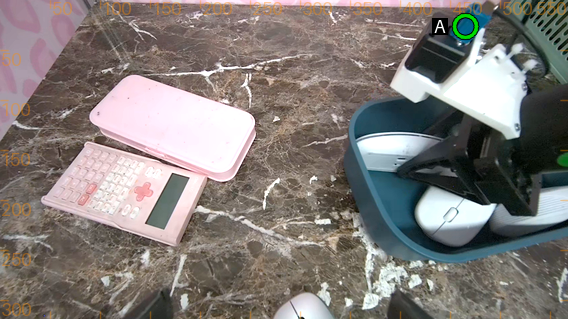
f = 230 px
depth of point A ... 5.7 inches
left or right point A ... right
